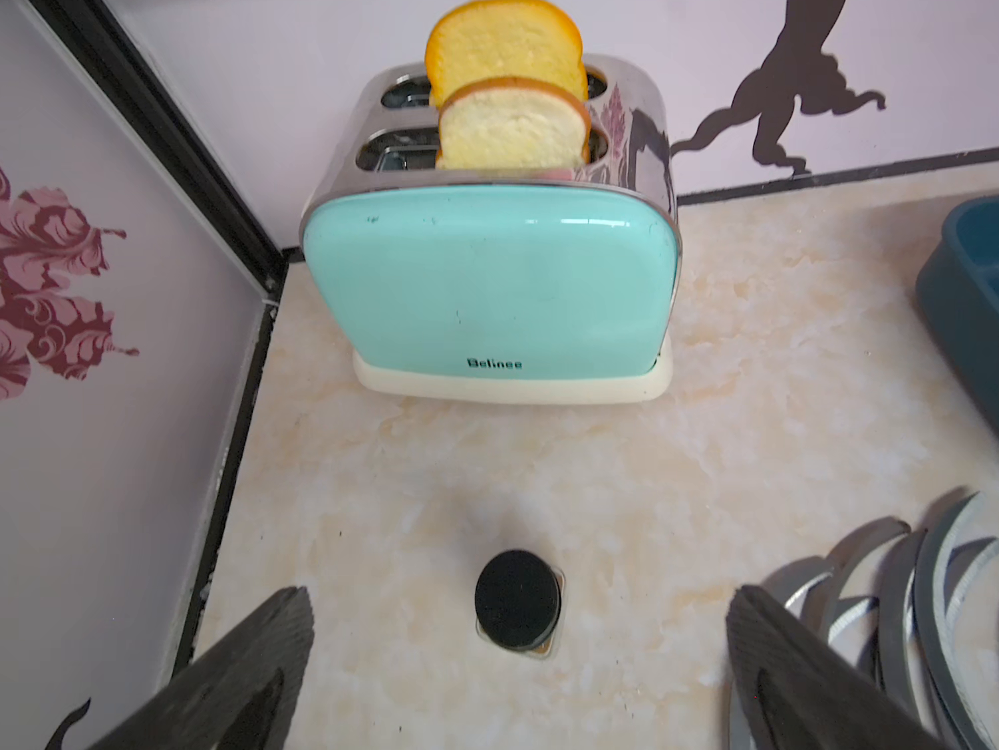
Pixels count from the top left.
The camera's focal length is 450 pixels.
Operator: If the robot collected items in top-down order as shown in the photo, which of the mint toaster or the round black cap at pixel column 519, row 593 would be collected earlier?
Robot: the mint toaster
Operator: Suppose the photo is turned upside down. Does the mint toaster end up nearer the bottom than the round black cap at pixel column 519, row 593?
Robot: yes
